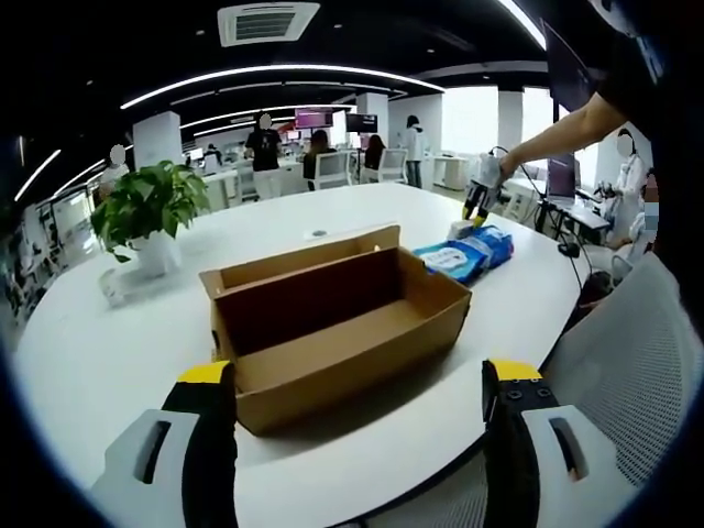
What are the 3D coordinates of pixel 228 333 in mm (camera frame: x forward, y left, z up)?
(264, 176, -96)

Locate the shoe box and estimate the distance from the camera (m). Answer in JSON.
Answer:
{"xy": [341, 330], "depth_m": 0.330}

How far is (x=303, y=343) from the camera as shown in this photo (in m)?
0.305

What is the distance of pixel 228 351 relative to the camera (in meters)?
0.227

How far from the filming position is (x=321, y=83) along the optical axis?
171.37 inches

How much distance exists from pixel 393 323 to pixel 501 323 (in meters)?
0.183

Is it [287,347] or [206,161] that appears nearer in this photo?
[287,347]

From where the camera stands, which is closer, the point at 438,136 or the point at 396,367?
the point at 396,367

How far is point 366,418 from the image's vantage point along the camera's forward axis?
8.32 inches

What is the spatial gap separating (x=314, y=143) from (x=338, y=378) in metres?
2.740

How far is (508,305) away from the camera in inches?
14.15

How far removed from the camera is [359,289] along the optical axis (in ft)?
1.173

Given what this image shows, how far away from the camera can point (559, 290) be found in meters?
0.377

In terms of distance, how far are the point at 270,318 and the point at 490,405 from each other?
28.6 cm

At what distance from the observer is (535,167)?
3.335m

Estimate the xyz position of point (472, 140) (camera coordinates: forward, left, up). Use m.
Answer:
(4.431, -2.612, 2.826)

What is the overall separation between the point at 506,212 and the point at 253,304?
97.16 inches

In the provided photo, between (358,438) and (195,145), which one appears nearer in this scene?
(358,438)
